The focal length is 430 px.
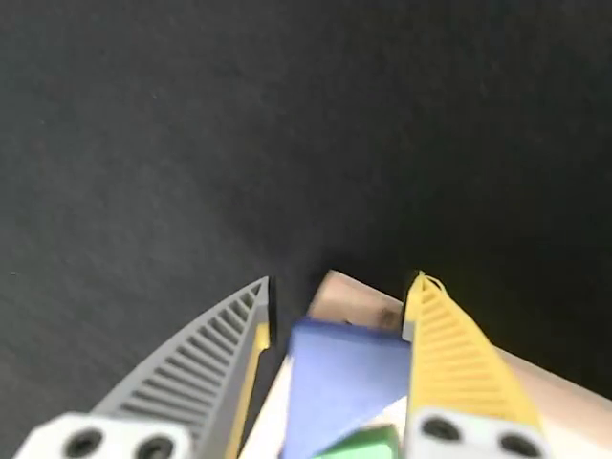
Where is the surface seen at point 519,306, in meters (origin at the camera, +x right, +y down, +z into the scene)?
(0.057, 0.021, 0.111)

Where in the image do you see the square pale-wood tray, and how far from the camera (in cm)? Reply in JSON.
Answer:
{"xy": [356, 295], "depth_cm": 11.6}

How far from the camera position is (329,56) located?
0.354 feet

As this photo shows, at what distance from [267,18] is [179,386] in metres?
0.088

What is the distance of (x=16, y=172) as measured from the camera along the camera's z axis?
0.429 feet

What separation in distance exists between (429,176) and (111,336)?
0.105 metres

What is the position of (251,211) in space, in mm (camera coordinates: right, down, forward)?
(-12, -3, 119)

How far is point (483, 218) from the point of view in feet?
0.355

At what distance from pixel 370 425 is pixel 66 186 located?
11.2cm

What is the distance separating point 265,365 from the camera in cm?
12.7

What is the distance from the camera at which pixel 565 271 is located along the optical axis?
10.7 cm

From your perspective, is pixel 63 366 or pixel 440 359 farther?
pixel 63 366

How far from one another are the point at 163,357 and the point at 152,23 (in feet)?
0.278

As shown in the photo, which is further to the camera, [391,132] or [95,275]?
[95,275]

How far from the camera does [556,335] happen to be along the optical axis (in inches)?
4.34

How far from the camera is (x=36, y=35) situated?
12.2 centimetres

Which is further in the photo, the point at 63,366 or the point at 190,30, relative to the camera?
the point at 63,366

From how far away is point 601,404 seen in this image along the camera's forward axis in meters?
0.109
